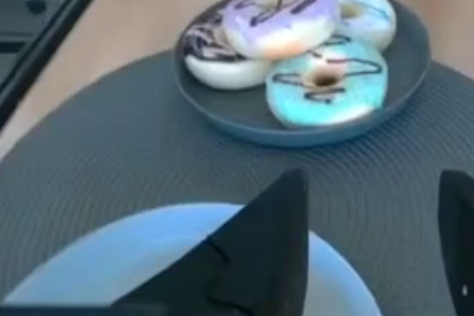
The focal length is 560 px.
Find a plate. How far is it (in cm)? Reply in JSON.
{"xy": [120, 255], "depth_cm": 30.1}
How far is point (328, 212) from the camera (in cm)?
33.3
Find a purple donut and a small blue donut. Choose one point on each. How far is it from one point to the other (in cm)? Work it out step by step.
Purple donut: pixel (278, 19), depth ≈ 37.2 cm
Small blue donut: pixel (324, 84), depth ≈ 37.3 cm
Difference in the image plane ≈ 5.3 cm
Depth difference = 37.3 - 37.2 = 0.1 cm
Straight-line distance = √(difference in the image plane² + depth difference²) = √(5.3² + 0.1²) = 5.3 cm
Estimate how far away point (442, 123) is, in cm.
38.7
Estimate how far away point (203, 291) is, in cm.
6.3
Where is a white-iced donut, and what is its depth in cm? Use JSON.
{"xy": [367, 11], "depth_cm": 43.3}
